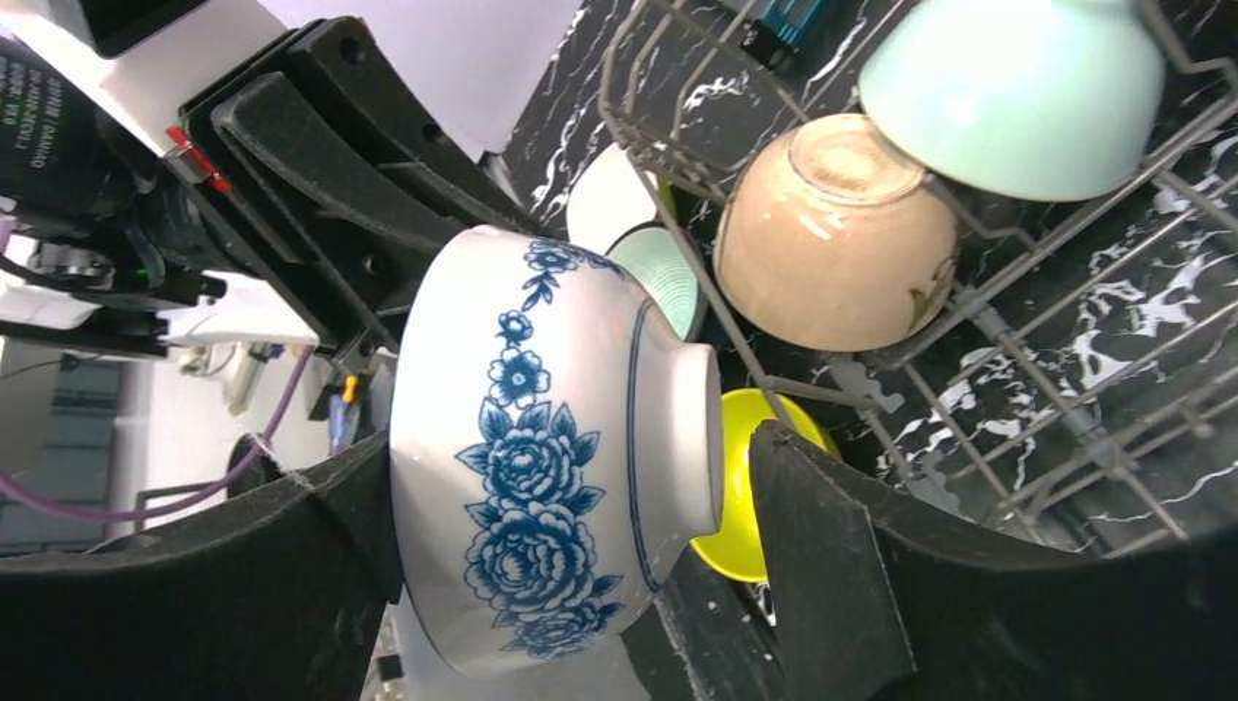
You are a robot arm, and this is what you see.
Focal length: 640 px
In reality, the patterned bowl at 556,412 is 7 centimeters wide.
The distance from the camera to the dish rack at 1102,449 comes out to 26 centimeters.
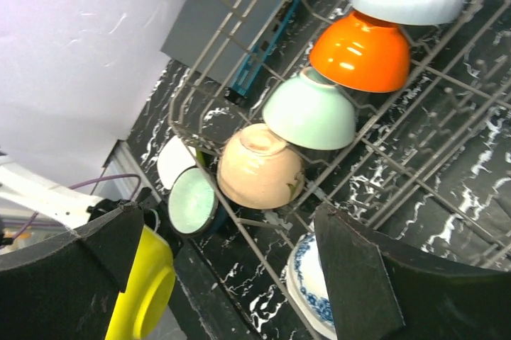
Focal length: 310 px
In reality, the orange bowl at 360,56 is 10 centimeters wide.
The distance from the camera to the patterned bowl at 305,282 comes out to 27 centimeters.
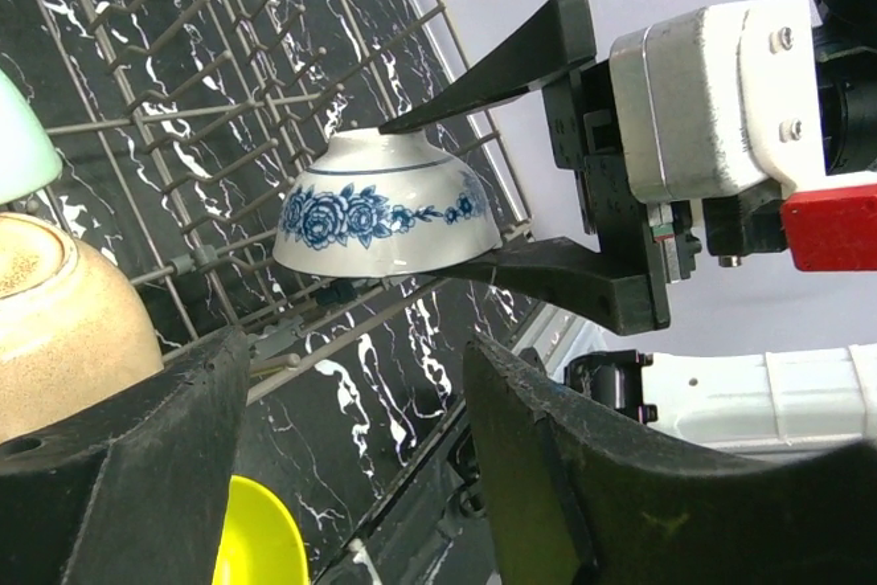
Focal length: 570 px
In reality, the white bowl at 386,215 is 7 centimeters wide.
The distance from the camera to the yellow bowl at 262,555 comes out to 32 centimeters.
